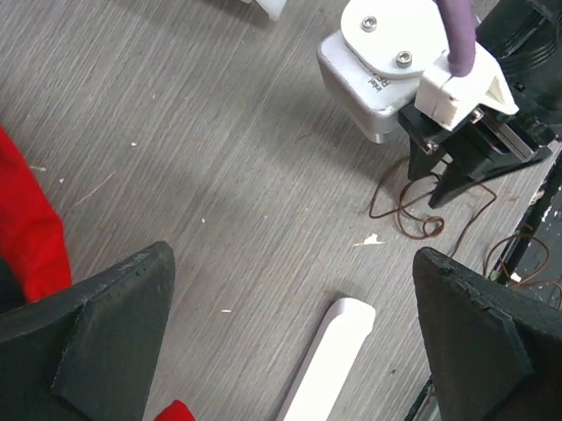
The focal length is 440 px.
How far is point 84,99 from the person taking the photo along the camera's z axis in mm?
312

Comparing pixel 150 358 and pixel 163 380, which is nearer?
pixel 150 358

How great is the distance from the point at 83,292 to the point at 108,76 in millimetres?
250

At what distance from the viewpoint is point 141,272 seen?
0.12 metres

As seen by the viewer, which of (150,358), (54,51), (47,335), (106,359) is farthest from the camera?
(54,51)

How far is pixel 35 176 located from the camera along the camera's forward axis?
1.027ft

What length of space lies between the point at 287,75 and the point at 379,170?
0.10 meters

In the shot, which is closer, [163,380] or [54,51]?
[54,51]

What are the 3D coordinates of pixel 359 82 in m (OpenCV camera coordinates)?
(0.028, -0.045, 0.153)

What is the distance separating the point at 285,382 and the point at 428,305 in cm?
23.8

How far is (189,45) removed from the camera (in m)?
0.32

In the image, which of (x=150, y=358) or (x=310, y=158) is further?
(x=310, y=158)

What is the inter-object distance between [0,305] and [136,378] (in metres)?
0.20

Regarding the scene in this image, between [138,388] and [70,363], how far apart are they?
0.129 feet

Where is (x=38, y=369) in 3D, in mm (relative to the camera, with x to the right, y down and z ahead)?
(-40, 26, 75)

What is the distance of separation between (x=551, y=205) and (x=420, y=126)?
0.26 m

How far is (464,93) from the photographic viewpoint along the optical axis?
145mm

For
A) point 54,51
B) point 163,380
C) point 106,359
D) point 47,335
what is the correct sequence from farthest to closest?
1. point 163,380
2. point 54,51
3. point 106,359
4. point 47,335

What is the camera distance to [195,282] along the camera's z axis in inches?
12.91

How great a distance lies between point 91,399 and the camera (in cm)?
9.3

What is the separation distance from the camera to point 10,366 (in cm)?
6.7

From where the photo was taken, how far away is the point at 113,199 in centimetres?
31.9

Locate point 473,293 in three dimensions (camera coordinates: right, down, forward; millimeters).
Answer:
(44, 19, 98)
